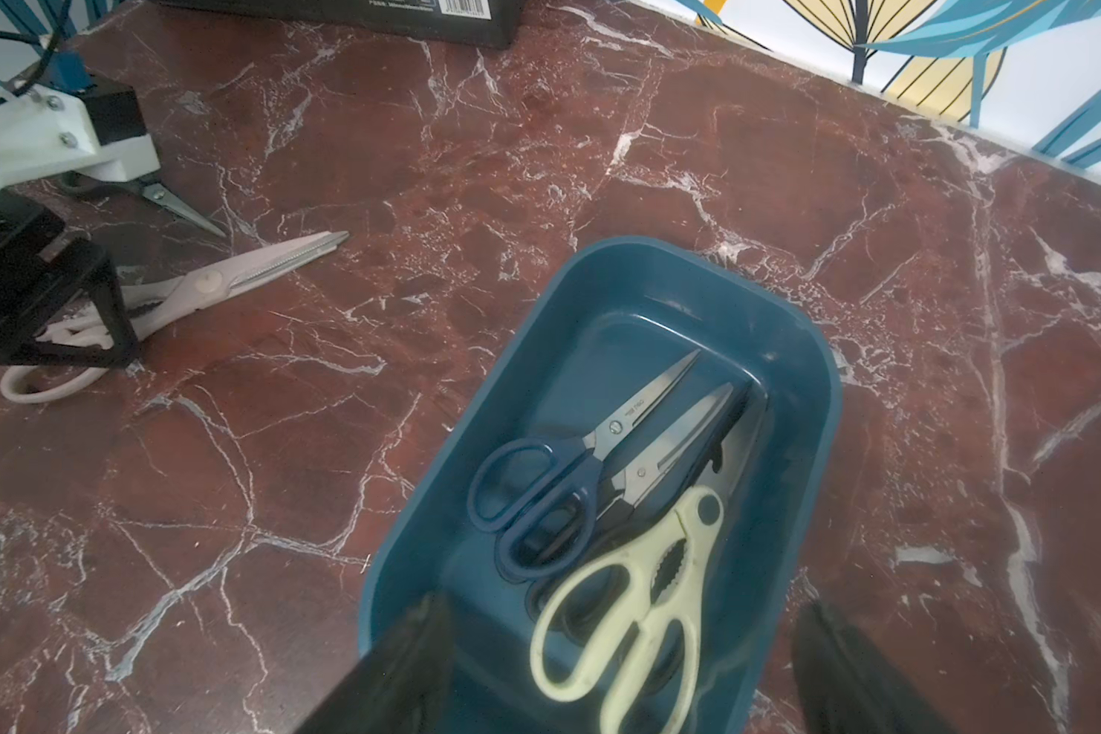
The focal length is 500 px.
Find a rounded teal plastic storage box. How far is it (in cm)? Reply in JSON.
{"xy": [676, 263], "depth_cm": 29.6}
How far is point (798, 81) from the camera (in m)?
0.449
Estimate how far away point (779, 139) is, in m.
0.420
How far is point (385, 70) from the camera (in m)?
0.429
